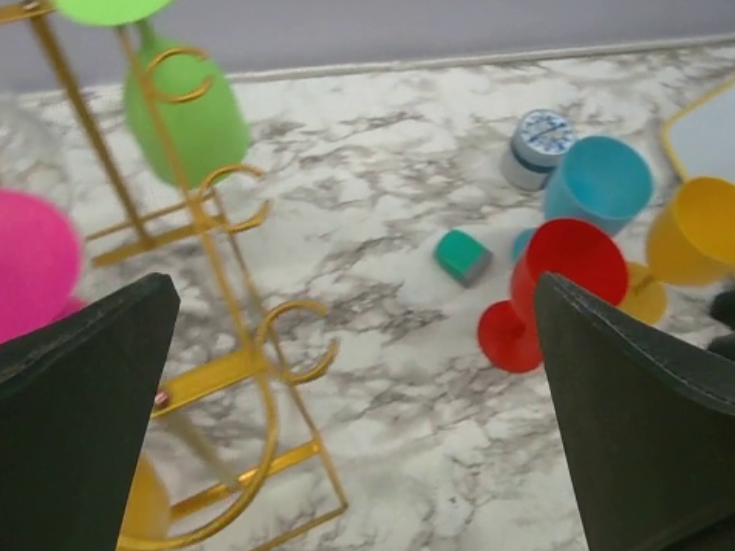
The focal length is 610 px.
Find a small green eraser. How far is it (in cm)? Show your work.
Position in the image: (461, 256)
Edges: (439, 240), (481, 272)
Size in the image = sqrt((481 - 439)**2 + (272 - 240)**2) = 53 px
Physical size ~ 5.4 cm
Depth = focal length * physical size / size in the image = 610 * 5.4 / 53 = 62.2 cm
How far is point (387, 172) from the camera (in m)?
0.695
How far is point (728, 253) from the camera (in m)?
0.512
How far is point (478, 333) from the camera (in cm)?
60.9
